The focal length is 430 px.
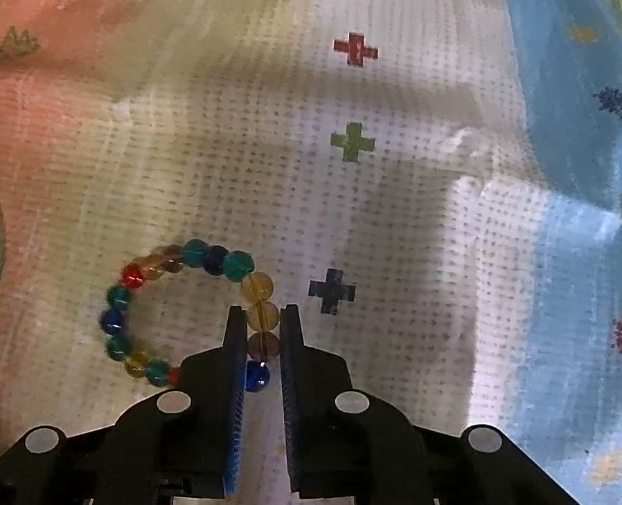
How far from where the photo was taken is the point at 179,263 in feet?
0.486

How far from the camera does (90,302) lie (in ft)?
0.471

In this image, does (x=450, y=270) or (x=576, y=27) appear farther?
(x=576, y=27)

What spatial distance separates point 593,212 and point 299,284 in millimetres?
130

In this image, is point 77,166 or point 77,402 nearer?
point 77,402

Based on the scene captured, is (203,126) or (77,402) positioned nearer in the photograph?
(77,402)

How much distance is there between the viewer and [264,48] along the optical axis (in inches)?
6.76

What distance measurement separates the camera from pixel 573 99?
17.6 cm

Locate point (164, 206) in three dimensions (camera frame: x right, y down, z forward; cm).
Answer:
(-5.5, -1.7, 15.3)

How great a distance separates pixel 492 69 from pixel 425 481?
7.23 inches

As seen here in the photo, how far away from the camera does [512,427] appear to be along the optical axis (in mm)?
140

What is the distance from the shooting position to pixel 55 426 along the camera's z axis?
130 millimetres

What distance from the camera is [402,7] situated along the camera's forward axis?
184mm

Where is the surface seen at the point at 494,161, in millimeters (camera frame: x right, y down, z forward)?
(73, -34, 154)

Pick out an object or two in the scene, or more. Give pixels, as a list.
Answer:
- multicoloured bead bracelet [133, 284]

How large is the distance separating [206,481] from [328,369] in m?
0.039

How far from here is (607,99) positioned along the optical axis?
0.176 meters

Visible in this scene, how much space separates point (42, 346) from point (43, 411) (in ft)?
0.085
